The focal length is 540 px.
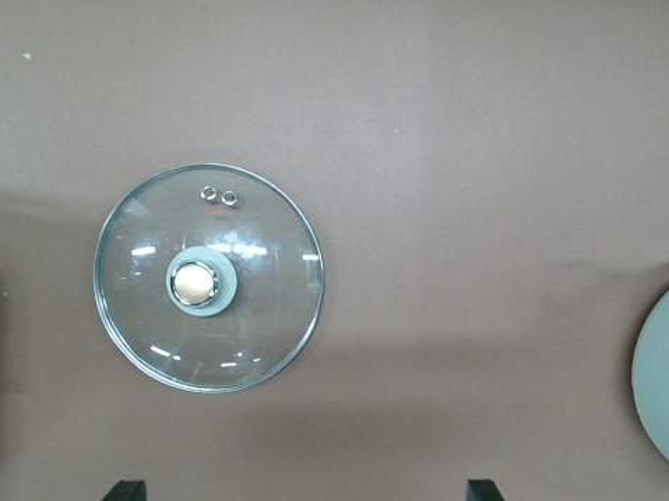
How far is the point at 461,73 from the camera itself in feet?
1.810

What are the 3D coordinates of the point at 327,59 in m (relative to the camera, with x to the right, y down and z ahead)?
(-0.007, -0.190, 0.553)

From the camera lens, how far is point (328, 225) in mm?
558

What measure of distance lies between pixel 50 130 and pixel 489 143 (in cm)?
44.4

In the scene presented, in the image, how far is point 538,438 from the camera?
0.560m

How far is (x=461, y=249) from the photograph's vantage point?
1.827ft

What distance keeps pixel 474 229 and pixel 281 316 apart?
8.56 inches

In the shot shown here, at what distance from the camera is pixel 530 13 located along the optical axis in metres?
0.549

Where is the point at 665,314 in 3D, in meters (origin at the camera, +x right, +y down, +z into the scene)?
(0.316, 0.061, 0.506)

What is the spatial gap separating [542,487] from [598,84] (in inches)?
16.72

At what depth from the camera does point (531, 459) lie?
560 millimetres

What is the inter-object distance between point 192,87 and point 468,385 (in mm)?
417

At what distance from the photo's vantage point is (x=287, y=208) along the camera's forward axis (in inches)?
21.89

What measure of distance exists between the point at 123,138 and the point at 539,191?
0.426 m

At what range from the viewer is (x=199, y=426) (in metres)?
0.565

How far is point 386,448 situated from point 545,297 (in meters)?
0.231

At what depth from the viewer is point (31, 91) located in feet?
1.829

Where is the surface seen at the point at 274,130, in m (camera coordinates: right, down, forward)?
(-0.060, -0.120, 0.556)
